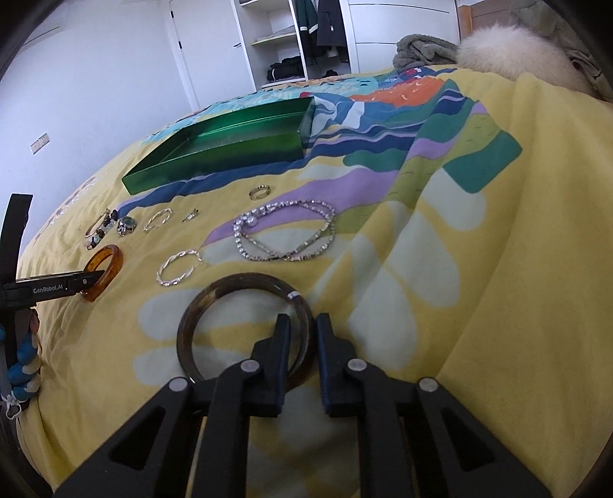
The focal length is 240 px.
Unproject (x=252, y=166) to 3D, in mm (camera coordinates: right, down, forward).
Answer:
(-60, -108, 259)

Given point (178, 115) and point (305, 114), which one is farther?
point (178, 115)

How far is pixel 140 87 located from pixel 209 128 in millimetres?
2146

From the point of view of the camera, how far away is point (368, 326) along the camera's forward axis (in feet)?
0.31

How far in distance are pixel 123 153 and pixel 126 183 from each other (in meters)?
0.77

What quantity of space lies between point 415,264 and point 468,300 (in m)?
0.03

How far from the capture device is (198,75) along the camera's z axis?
1.77m

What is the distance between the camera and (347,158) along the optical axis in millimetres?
209

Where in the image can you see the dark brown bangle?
[245,330]

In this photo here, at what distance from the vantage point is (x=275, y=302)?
0.400 feet

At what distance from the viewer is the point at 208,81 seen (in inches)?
72.30

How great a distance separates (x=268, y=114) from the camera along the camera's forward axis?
397 mm

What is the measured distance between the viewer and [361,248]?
0.13 meters

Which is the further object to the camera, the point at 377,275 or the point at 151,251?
the point at 151,251

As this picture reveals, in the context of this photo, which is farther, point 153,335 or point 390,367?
point 153,335

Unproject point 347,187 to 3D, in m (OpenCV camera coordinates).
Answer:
(0.035, -0.056, 0.178)

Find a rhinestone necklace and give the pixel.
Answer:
(286,234)

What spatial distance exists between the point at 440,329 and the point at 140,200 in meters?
0.36

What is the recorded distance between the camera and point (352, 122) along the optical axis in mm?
277
